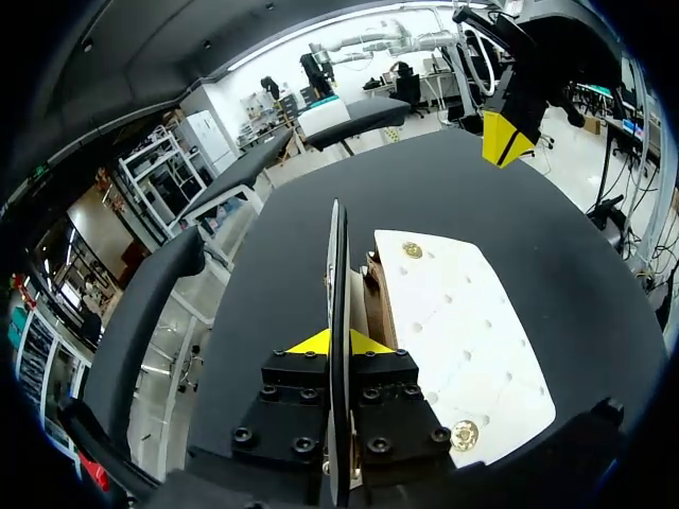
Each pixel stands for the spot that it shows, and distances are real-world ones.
How long would a straight line from the spot at pixel column 201, row 148 to the spot at pixel column 195, row 148 be? Round it. Don't use digits.
=> fifteen centimetres
Of the spot at pixel column 417, row 190 and the spot at pixel column 437, row 104, which is a longer way from the camera?
=> the spot at pixel column 437, row 104
depth from camera for the spot at pixel column 436, row 229
Round it. Don't use digits.
=> thirty-two centimetres
Q: distance between the spot at pixel column 307, row 235 and the spot at pixel column 250, row 118? Round it. Don't use digits.
=> five hundred seventy centimetres
Which is farther out, the spot at pixel column 195, row 148 or the spot at pixel column 250, row 118?
=> the spot at pixel column 250, row 118
Depth reading at the spot at pixel column 201, row 148? Round it. Don't use digits.
=> three hundred forty-one centimetres
Quick one: depth of the spot at pixel column 307, row 235? Round it. Don't use digits.
=> forty-five centimetres
how far is it the spot at pixel column 436, row 229 to the spot at pixel column 417, row 190
Round it. Don't use digits.
=> thirteen centimetres
